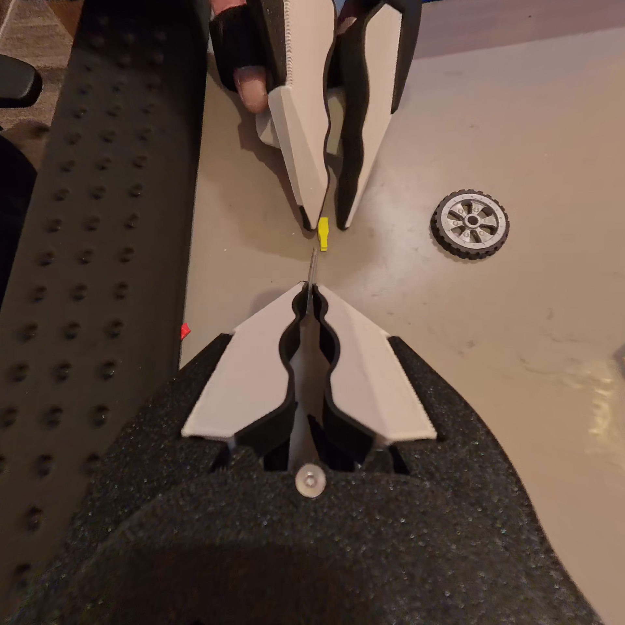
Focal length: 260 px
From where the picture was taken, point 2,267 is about 24.2 cm away.
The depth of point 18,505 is 12.0 cm.
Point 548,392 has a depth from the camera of 14.2 cm.
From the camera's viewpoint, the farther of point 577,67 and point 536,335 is point 577,67.
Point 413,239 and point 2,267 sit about 35.8 cm from each other.
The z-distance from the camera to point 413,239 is 16.8 cm.
